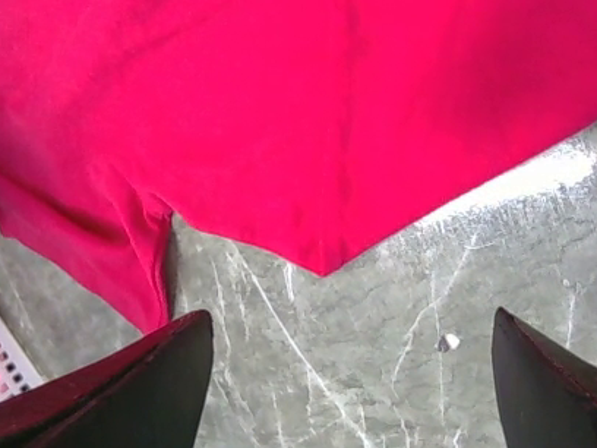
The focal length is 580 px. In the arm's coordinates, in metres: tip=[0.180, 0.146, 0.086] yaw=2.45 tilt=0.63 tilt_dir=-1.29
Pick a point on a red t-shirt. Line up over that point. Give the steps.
Red t-shirt: at (329, 68)
Where the gripper would land: (470, 211)
Offset right in the picture ≈ -0.055 m
Offset up in the picture ≈ 0.046 m
Picture right, in the arm's axes = (cos(yaw), sin(yaw)) = (cos(2.45), sin(2.45)) = (-0.770, 0.638)
Picture up, in the arm's axes = (-sin(yaw), cos(yaw)) = (-0.638, -0.770)
Move = offset right * picture right + offset up * picture up = -0.055 * (-0.770, 0.638) + 0.046 * (-0.638, -0.770) = (0.013, -0.071) m
Goal = tip + move = (0.180, 0.146) + (0.013, -0.071) = (0.193, 0.075) m
Length of the move = sqrt(0.013^2 + (-0.071)^2) = 0.072 m
Lined up already (within 0.02 m)? 0.072 >= 0.02, so no
